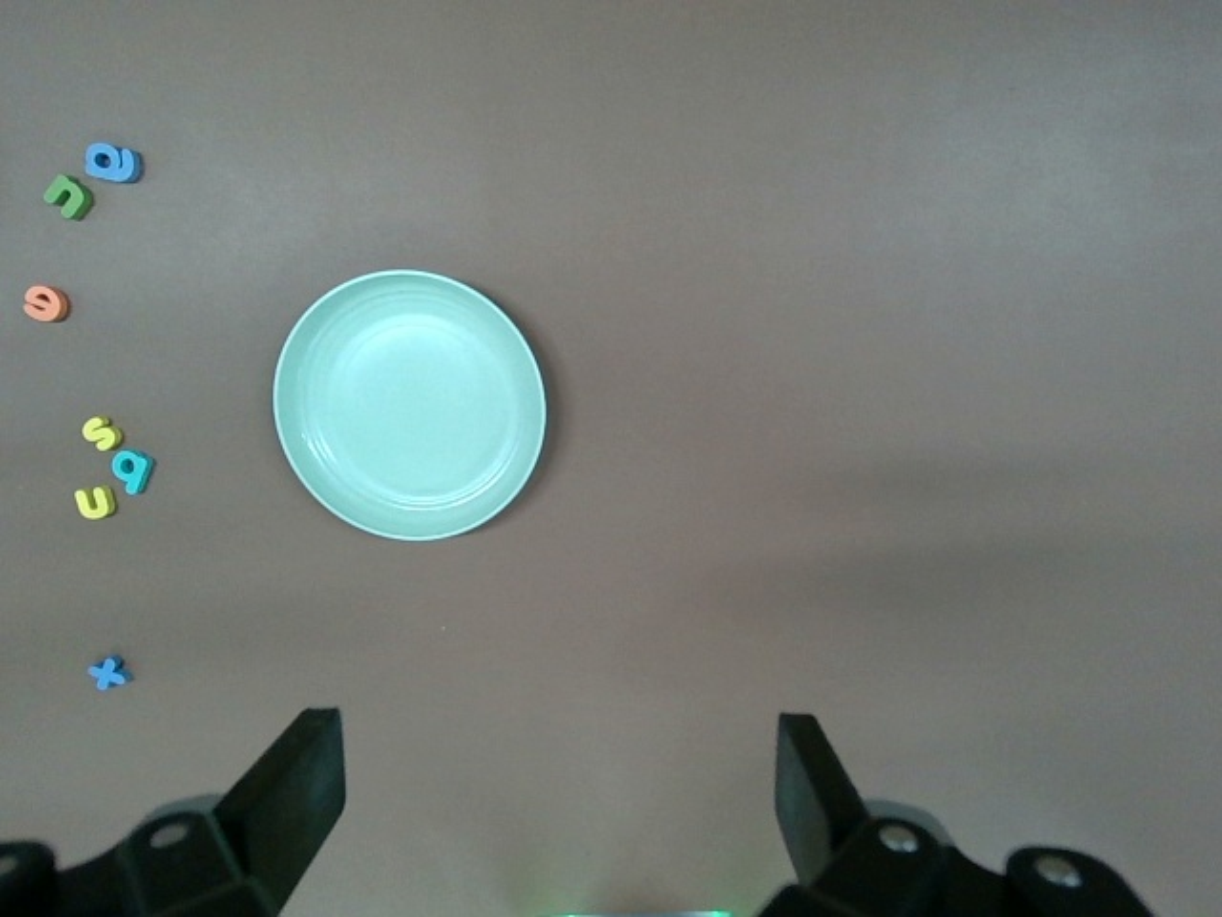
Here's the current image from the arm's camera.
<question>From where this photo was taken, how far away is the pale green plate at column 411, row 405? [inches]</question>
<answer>About 22.0 inches from the camera.</answer>
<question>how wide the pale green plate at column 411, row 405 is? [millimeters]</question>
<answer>The pale green plate at column 411, row 405: about 200 millimeters.</answer>
